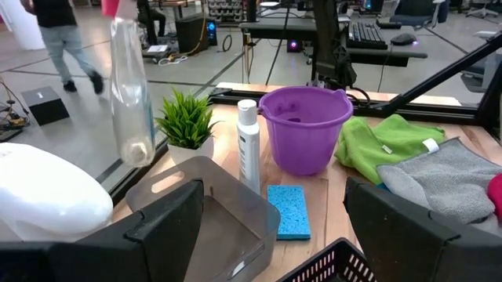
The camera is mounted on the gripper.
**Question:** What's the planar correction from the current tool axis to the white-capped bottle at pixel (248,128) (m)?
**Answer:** The gripper should go 0.018 m to the left and 0.047 m down.

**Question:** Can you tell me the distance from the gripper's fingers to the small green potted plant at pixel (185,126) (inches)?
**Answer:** It's 14.4 in.

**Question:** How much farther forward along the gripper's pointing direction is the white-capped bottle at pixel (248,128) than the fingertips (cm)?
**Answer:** About 24.9 cm along the axis.

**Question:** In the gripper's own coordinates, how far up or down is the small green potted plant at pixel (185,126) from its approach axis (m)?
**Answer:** It's 0.070 m down in the gripper's frame.

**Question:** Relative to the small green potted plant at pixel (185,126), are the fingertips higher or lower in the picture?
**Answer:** In the picture, the fingertips appear lower than the small green potted plant at pixel (185,126).

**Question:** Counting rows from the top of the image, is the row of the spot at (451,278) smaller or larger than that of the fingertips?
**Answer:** The row number is larger for the spot at (451,278).

